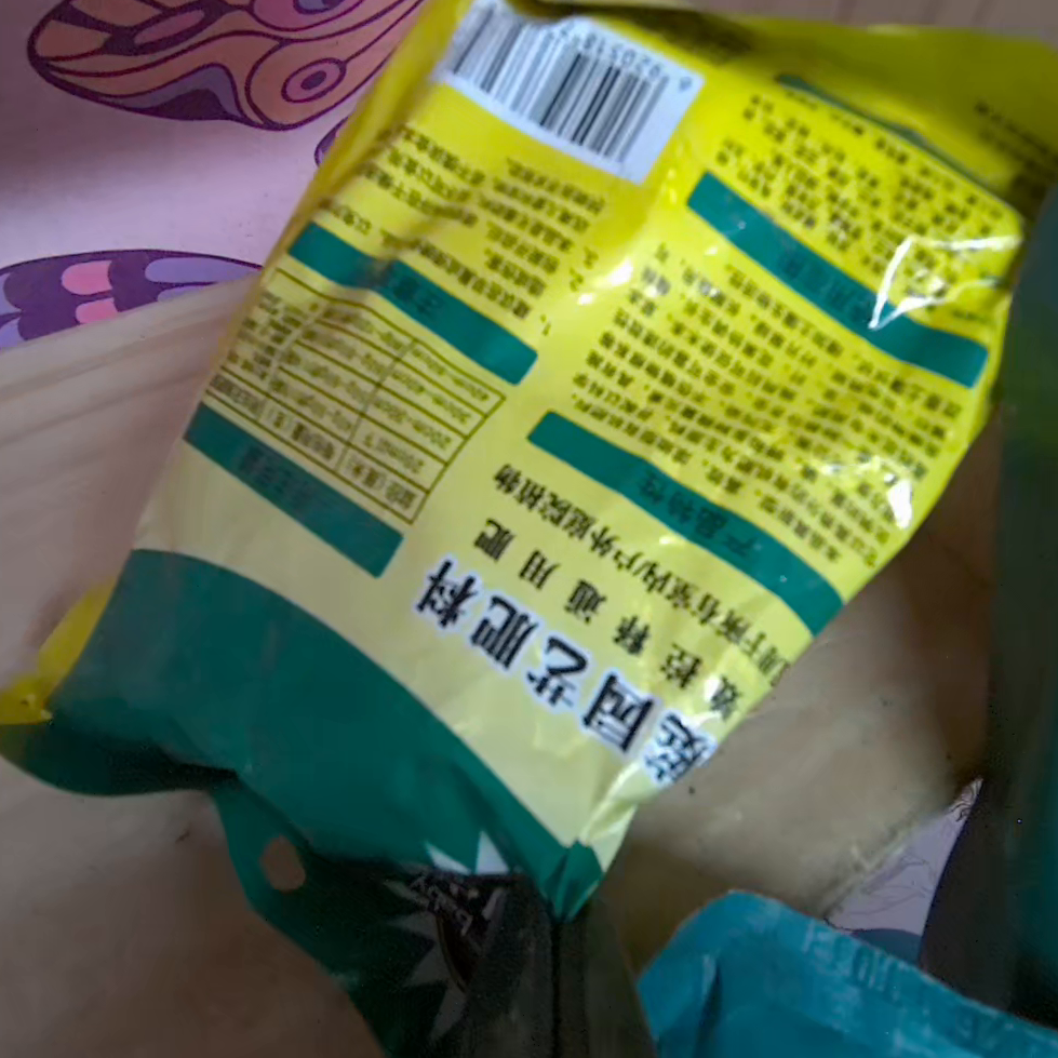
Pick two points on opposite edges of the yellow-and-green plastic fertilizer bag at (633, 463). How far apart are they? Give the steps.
Physical size ≈ 8.3 cm
Opposite edges: (285, 231), (845, 605)
Size in the image = √((845 − 285)² + (605 − 231)²) = 673 px
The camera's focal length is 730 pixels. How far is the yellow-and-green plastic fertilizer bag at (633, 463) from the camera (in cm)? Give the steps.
Distance from the camera = focal length × physical size / size in the image = 730 × 8.3 / 673 = 9.0 cm
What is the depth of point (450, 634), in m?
0.085
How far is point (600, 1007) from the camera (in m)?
0.070
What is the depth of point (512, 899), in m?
0.088
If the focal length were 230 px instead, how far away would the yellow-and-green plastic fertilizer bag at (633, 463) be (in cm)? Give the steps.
Distance from the camera = focal length × physical size / size in the image = 230 × 8.3 / 673 = 2.8 cm
